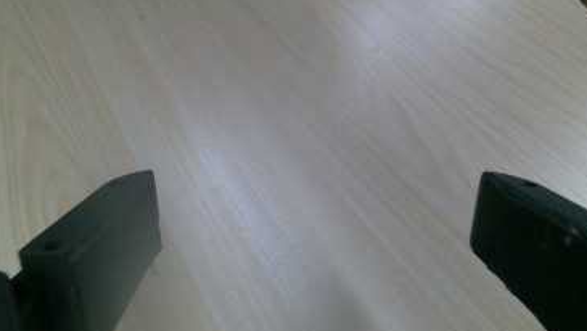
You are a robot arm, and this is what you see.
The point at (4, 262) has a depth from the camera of 139 mm.
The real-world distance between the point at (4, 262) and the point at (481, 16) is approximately 341 mm.
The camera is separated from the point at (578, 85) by 247 mm.
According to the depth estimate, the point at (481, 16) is 279 mm from the camera.
